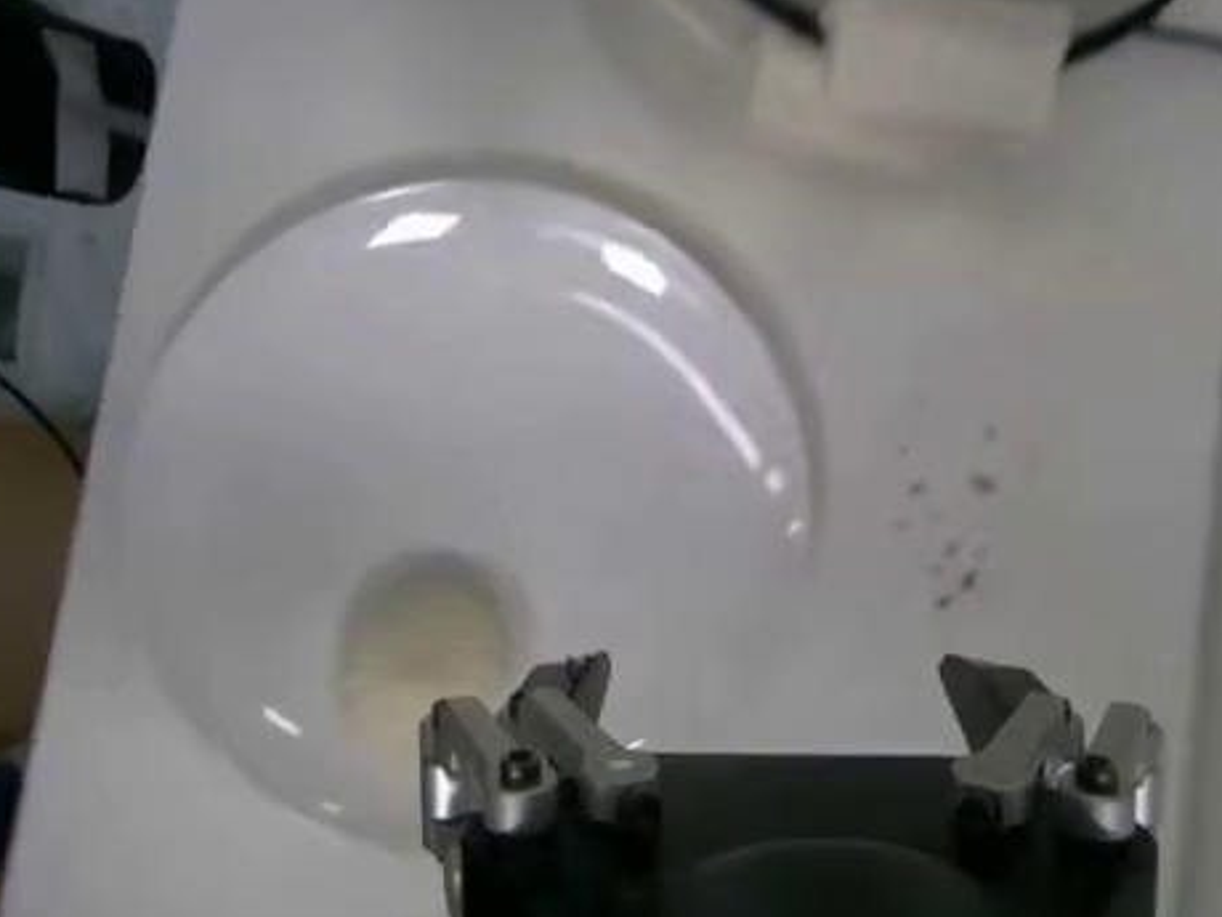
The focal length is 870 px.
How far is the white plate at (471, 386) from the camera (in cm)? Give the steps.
Real span: about 32.2 cm
Edge pixels: (139, 607), (783, 382)
Span in the image = sqrt((783 - 139)^2 + (607 - 382)^2) = 682 px
Distance from the camera = focal length * real span / span in the image = 870 * 32.2 / 682 = 41.1 cm
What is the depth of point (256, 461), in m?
0.411
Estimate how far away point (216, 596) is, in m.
0.406
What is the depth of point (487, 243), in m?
0.427
